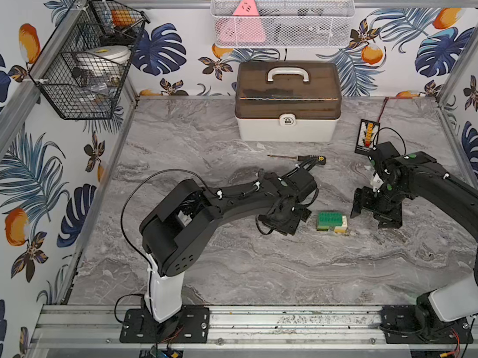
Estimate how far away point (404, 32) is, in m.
1.046
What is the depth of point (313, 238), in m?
0.899
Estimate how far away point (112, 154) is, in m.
1.126
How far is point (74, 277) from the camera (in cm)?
84.9
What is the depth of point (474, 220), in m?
0.495
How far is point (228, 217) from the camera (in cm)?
54.8
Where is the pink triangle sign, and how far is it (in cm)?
(245, 22), 94.6 cm
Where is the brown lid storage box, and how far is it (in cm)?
(275, 101), 94.5 cm
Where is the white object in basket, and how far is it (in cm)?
(111, 56), 81.6 cm
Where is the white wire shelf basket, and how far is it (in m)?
(285, 20), 0.954 m
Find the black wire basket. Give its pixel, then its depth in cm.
(83, 72), 95.6 cm
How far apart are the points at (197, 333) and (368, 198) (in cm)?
50.8
